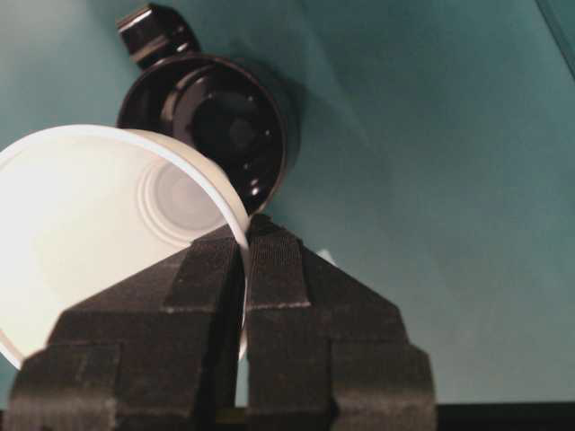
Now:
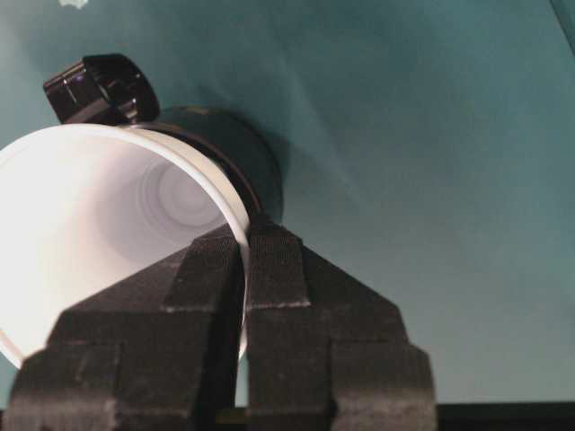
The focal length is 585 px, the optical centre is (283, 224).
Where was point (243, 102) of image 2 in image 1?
[269, 54]
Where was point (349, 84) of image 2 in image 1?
[356, 40]
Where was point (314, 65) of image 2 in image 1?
[328, 23]
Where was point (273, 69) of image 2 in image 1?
[294, 27]
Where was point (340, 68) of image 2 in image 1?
[349, 27]
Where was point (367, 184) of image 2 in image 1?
[368, 125]
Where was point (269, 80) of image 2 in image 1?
[291, 35]
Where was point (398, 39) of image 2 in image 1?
[396, 3]
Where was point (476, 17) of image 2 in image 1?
out of view
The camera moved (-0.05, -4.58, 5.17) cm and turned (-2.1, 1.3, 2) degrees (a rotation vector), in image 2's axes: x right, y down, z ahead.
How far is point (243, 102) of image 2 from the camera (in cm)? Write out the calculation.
In image 1: (269, 54)
Lens distortion: small
Without the rotation = (269, 54) rotated by (2.1, -1.3, -2) degrees = (249, 31)
Parallax in y = 31 - 102 = -71 px
Pixels from centre = 31 - 224 = -193 px
Depth = (focal length * move down - pixels from centre * move ahead) / parallax = (585 * (-4.58) - (-193) * 5.17) / (-71) = (-2679.3 - (-997.81)) / (-71) = -1681.49 / (-71) = 23.7 cm
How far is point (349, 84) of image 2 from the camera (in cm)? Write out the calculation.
In image 1: (356, 40)
Lens distortion: small
Without the rotation = (356, 40) rotated by (2.1, -1.3, -2) degrees = (336, 14)
Parallax in y = 14 - 84 = -70 px
Pixels from centre = 14 - 224 = -210 px
Depth = (focal length * move down - pixels from centre * move ahead) / parallax = (585 * (-4.58) - (-210) * 5.17) / (-70) = (-2679.3 - (-1085.7)) / (-70) = -1593.6 / (-70) = 22.8 cm
